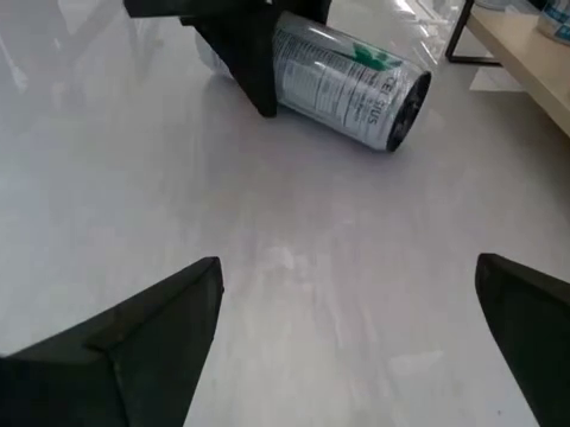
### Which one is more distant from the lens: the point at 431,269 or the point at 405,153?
the point at 405,153

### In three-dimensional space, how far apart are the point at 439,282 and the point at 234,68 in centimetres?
around 17.7 centimetres

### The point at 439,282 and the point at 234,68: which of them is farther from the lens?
the point at 234,68

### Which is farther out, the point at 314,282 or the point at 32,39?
the point at 32,39

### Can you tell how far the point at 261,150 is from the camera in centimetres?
around 24.6 centimetres

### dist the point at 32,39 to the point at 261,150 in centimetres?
around 21.1 centimetres

